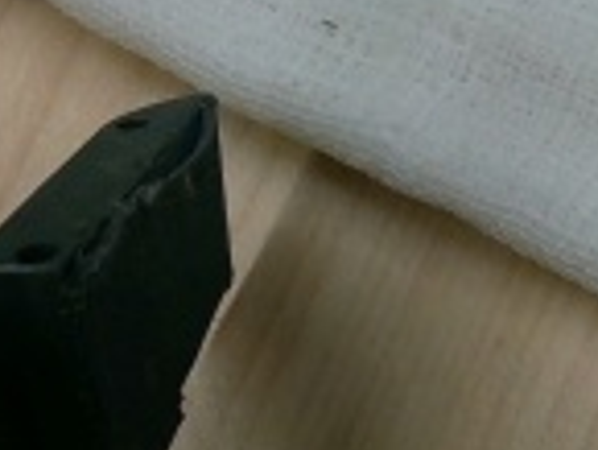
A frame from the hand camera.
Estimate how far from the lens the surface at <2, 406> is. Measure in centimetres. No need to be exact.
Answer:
approximately 7 cm
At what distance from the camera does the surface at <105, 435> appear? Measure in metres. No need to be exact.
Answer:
approximately 0.07 m
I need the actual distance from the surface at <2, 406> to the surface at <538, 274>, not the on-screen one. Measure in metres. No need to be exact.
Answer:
approximately 0.06 m
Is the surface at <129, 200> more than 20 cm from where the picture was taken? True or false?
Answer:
false
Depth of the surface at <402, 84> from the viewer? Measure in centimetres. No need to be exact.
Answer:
approximately 11 cm
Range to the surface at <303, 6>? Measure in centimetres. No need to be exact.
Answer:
approximately 11 cm
